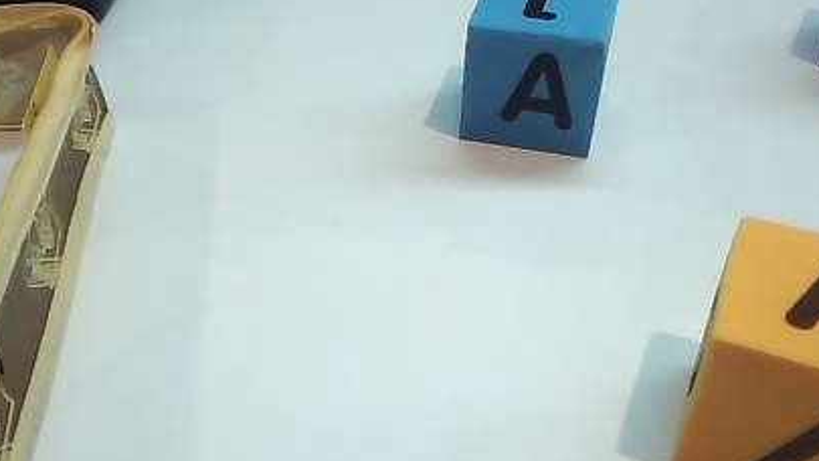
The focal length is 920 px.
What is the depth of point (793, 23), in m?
0.436
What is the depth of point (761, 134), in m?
0.364
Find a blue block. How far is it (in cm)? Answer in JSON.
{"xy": [540, 27], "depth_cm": 33.0}
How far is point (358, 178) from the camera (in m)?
0.346
